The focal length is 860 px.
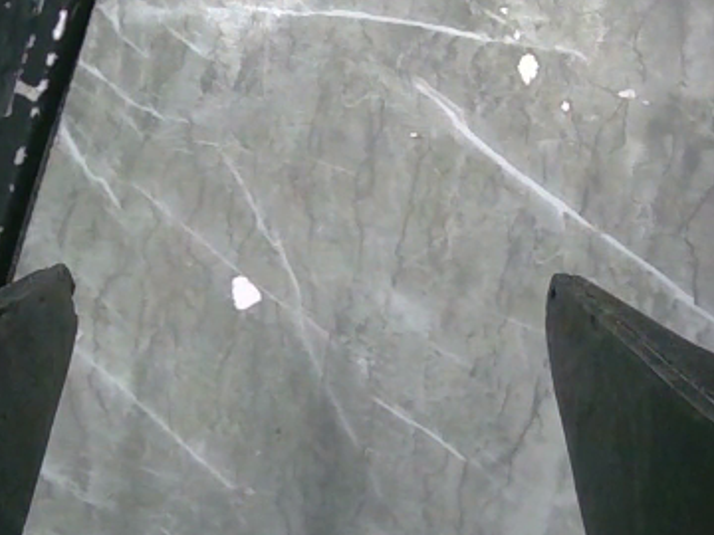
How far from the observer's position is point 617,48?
0.243 m

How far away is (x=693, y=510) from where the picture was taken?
9.1 cm

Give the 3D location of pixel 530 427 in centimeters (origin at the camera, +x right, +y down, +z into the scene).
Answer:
(5.0, 4.5, 25.3)

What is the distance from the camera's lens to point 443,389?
25.5cm

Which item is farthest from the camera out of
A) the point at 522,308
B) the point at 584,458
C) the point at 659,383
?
the point at 522,308

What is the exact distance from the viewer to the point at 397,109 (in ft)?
0.826

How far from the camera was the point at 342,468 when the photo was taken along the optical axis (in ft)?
0.853

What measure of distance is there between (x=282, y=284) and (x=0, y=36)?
120 millimetres

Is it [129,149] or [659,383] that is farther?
[129,149]

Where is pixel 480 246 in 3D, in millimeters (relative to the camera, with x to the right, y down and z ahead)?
(36, -6, 251)

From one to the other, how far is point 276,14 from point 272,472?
0.137 m

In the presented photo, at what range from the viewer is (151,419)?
10.48 inches

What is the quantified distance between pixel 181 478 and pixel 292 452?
0.035 meters

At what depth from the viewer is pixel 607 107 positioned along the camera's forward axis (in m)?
0.245

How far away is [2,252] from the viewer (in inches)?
10.59

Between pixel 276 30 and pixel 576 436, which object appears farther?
pixel 276 30

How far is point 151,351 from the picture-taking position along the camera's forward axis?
26.5cm

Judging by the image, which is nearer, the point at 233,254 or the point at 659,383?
the point at 659,383

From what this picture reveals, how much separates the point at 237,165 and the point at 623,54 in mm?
118

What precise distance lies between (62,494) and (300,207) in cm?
11.6

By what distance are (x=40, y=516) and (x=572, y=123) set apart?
0.659 feet

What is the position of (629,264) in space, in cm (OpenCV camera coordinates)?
(7.7, -0.1, 24.7)

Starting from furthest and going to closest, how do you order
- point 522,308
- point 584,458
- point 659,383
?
point 522,308, point 584,458, point 659,383
